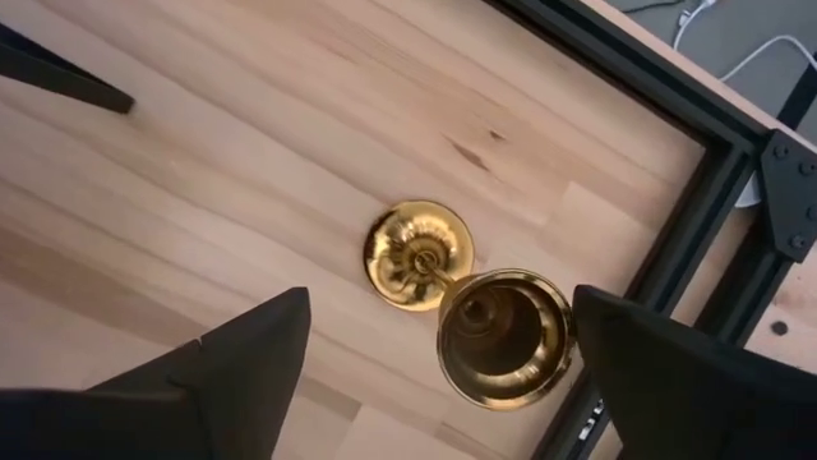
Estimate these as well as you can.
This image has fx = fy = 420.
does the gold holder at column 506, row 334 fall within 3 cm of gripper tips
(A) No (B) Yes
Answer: (B)
